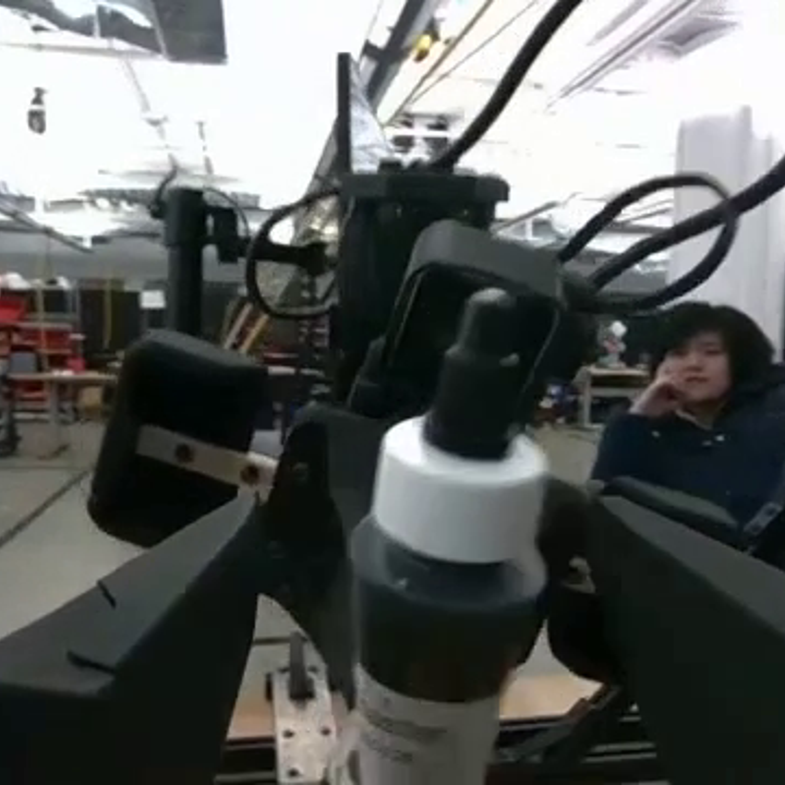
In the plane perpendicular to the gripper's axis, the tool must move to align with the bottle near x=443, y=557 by 0.2 centimetres right and 0.5 centimetres down.
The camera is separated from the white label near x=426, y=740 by 11.9 centimetres.
